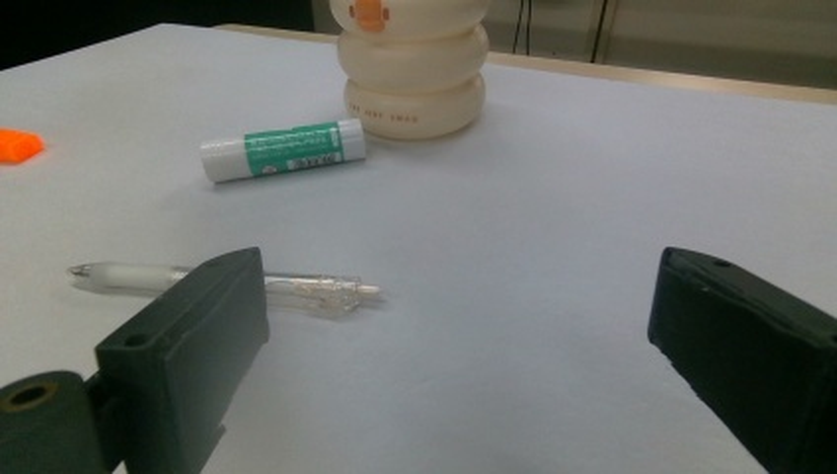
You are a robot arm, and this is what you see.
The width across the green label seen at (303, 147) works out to 2.3 centimetres.
